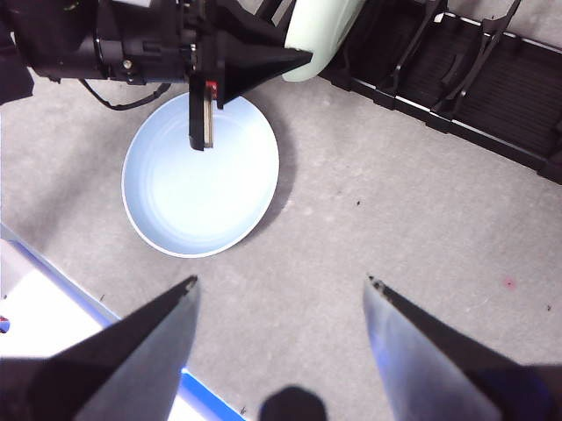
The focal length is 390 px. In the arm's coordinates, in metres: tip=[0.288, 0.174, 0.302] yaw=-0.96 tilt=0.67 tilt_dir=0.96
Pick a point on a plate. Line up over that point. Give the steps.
Plate: at (194, 202)
Where the gripper would land: (360, 303)
Offset right in the picture ≈ -0.191 m
Offset up in the picture ≈ 0.118 m
Picture right, in the arm's axes = (cos(yaw), sin(yaw)) = (cos(-0.96), sin(-0.96)) = (0.574, -0.819)
Picture up, in the arm's axes = (-sin(yaw), cos(yaw)) = (0.819, 0.574)
Move = offset right · picture right + offset up · picture up = -0.191 · (0.574, -0.819) + 0.118 · (0.819, 0.574) = (-0.013, 0.224) m
Goal = tip + move = (0.288, 0.174) + (-0.013, 0.224) = (0.275, 0.398) m
Distance to move = √((-0.013)² + 0.224²) = 0.224 m
Already lined up (within 0.02 m)? 0.224 ≥ 0.02, so no
